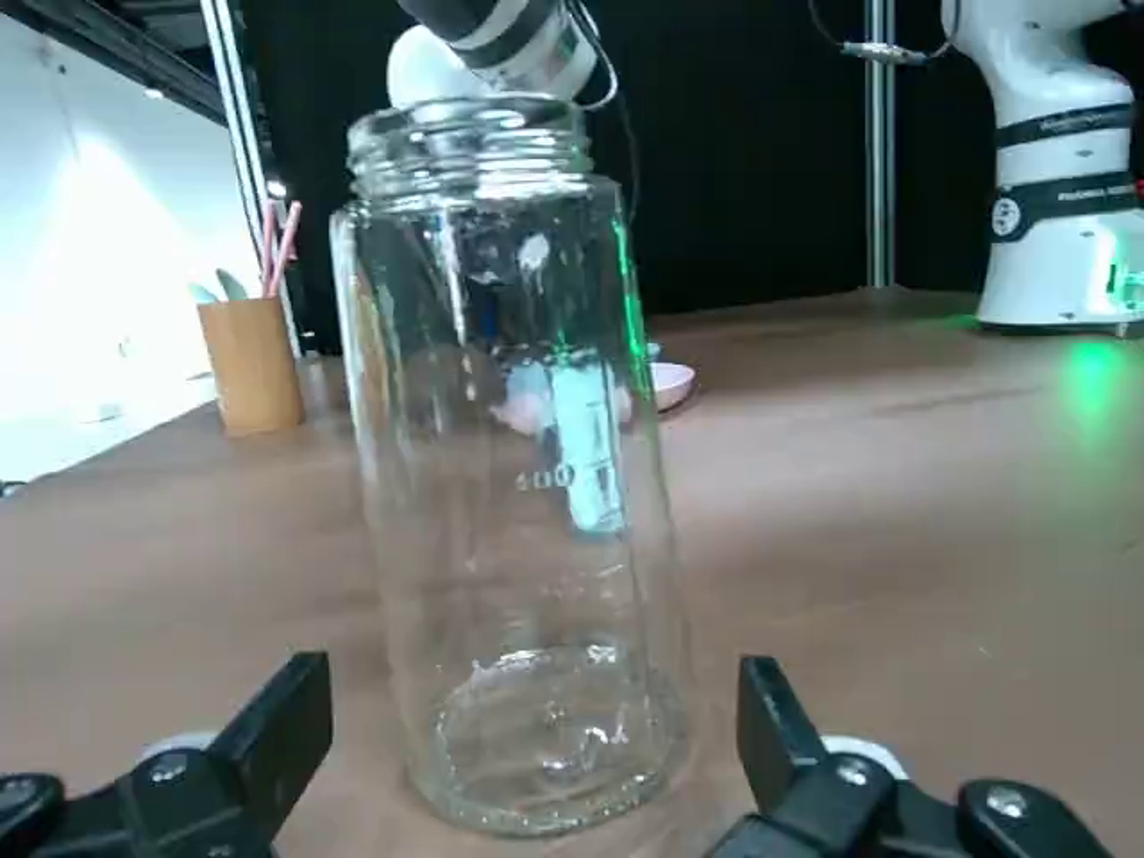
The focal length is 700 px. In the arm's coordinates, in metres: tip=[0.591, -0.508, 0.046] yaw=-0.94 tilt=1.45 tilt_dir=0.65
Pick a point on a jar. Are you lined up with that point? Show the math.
Jar: at (510, 467)
Spot straight below the gripper: (567, 835)
Offset right in the picture ≈ 0.000 m
Offset up in the picture ≈ 0.009 m
Picture right, in the arm's axes = (cos(yaw), sin(yaw)) = (cos(-0.94), sin(-0.94)) = (0.590, -0.808)
Picture up, in the arm's axes = (-sin(yaw), cos(yaw)) = (0.808, 0.590)
Move = offset right · picture right + offset up · picture up = 0.000 · (0.590, -0.808) + 0.009 · (0.808, 0.590) = (0.007, 0.005) m
New position = tip + move = (0.591, -0.508) + (0.007, 0.005) = (0.598, -0.503) m
Length of the move = √(0.007² + 0.005²) = 0.009 m
Lined up (within 0.02 m)? 0.009 < 0.02, so yes
